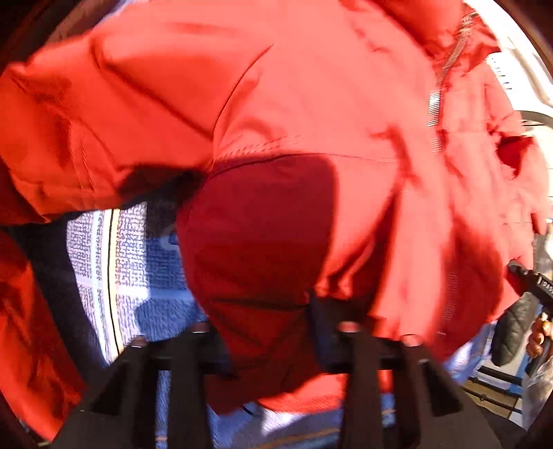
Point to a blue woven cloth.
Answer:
(138, 269)

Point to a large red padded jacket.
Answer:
[311, 103]

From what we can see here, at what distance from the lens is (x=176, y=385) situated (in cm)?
4.8
